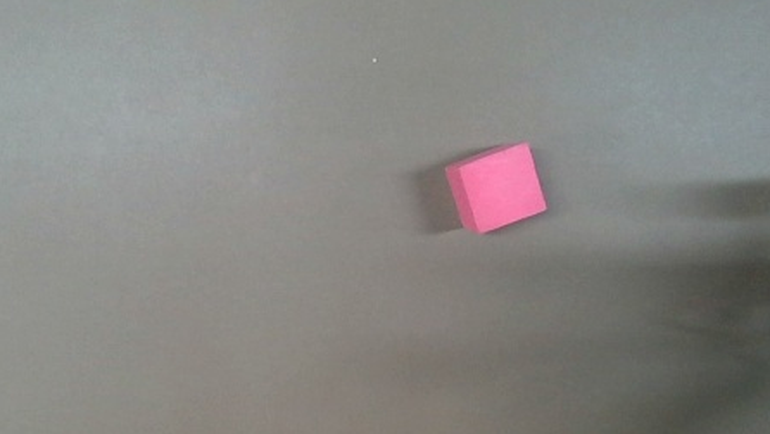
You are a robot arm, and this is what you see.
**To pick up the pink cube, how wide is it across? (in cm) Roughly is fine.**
7cm

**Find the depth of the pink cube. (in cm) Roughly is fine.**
56cm

